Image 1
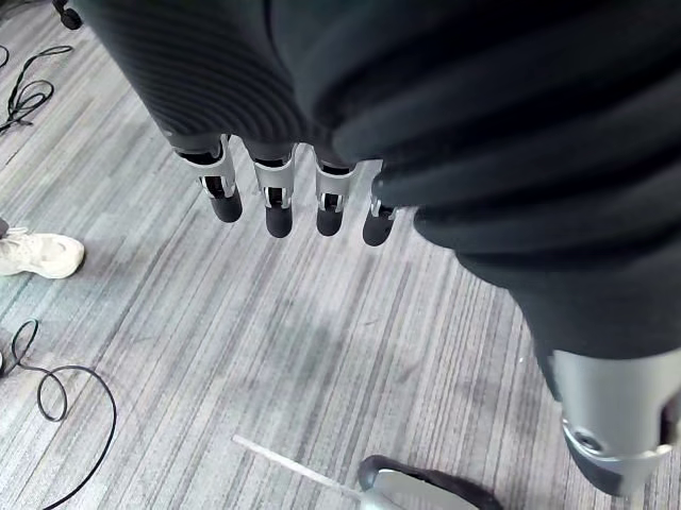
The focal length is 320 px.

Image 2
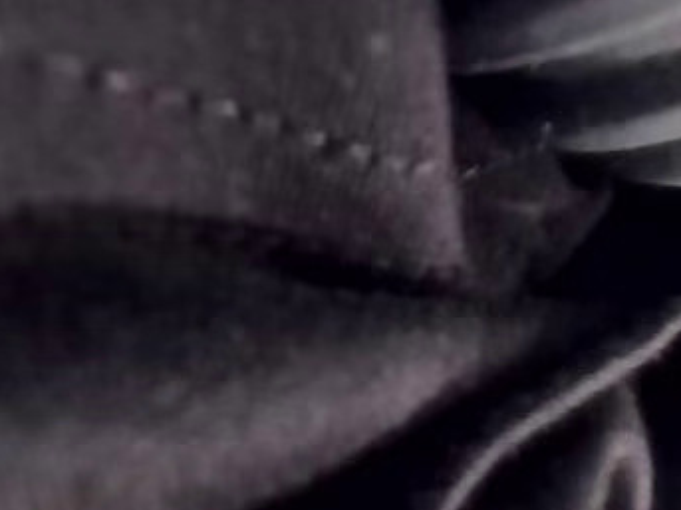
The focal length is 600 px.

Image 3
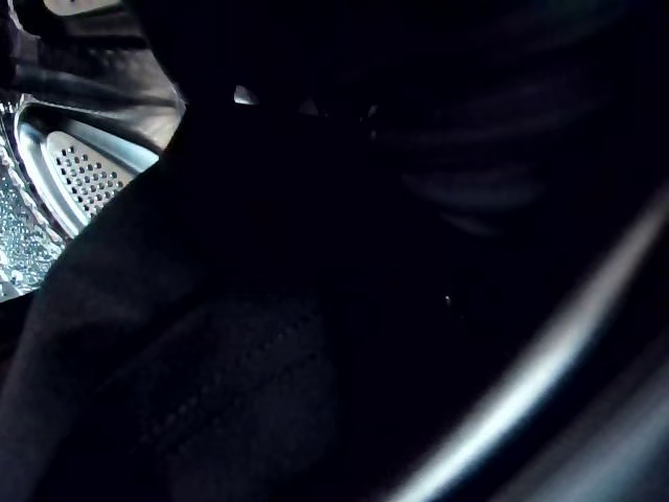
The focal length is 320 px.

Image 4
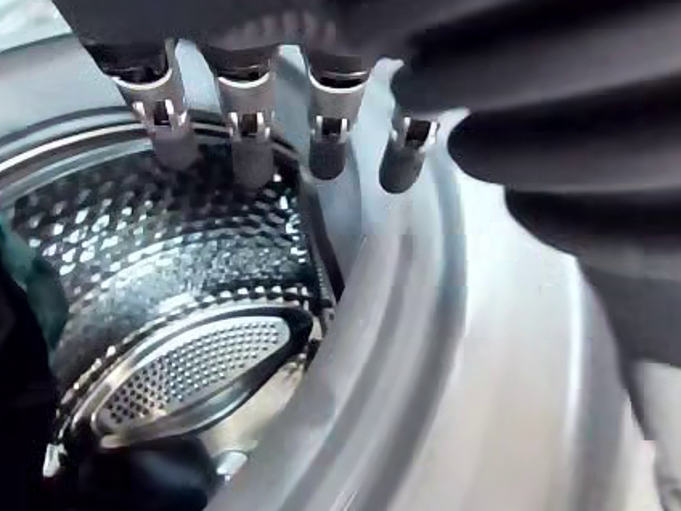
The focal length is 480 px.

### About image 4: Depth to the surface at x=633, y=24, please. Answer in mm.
about 46 millimeters

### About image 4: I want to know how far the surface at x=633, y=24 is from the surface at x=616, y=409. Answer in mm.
about 124 millimeters

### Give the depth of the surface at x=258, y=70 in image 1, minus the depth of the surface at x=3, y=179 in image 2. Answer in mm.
26 millimeters

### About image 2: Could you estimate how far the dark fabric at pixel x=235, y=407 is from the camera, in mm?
about 48 millimeters

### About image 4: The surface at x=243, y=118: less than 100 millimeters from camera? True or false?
false

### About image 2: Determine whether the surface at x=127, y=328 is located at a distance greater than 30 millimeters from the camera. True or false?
true

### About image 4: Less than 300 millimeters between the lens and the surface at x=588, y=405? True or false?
true

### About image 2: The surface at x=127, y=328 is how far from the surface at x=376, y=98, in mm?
about 28 millimeters

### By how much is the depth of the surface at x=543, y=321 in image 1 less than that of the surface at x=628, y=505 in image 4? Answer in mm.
60 millimeters

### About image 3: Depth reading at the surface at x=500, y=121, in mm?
about 69 millimeters

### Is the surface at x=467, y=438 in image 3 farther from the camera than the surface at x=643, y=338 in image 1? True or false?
false

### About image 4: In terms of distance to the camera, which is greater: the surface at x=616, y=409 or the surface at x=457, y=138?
the surface at x=616, y=409

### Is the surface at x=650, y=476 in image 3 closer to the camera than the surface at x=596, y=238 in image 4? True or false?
true

